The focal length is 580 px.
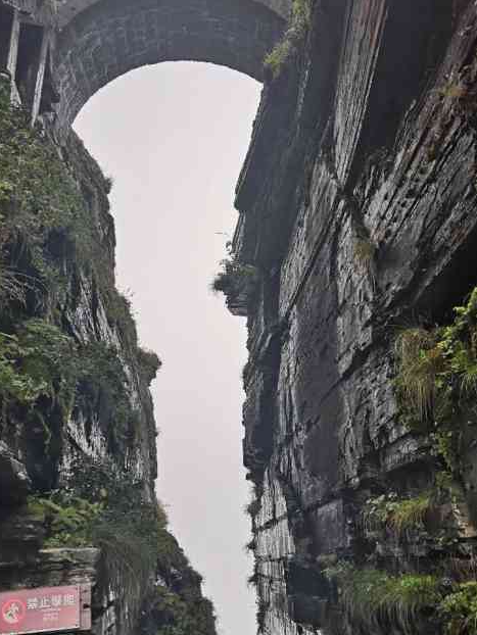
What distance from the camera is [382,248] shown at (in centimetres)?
516

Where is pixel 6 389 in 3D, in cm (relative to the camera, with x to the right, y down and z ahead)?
(-188, 58, 476)

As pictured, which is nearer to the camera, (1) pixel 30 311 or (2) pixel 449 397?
(2) pixel 449 397

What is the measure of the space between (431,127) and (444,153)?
1.31ft

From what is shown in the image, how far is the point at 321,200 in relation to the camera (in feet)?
24.7

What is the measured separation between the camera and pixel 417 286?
443 cm

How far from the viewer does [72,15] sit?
11942 mm

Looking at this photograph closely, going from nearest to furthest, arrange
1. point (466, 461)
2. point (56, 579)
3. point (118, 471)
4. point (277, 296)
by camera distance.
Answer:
point (466, 461), point (56, 579), point (118, 471), point (277, 296)

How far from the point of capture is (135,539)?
7.30 m

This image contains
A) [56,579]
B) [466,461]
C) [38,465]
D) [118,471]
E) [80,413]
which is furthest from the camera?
[118,471]

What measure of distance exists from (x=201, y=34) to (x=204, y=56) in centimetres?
71

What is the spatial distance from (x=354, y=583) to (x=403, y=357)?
2.62 meters

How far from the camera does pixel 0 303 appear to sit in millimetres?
5353

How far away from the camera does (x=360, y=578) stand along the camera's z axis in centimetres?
563

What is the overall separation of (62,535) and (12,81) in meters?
6.36

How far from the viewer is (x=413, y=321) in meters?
4.64

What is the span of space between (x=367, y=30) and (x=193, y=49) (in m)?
9.86

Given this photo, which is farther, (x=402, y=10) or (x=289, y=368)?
(x=289, y=368)

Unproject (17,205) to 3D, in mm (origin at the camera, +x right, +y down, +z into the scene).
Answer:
(-2230, -1135, 5852)

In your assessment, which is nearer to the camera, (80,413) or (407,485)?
(407,485)

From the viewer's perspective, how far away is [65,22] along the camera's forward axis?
11841mm

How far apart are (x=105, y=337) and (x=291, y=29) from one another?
5.46 metres

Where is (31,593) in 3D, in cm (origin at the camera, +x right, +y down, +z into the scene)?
(-162, 216, 465)
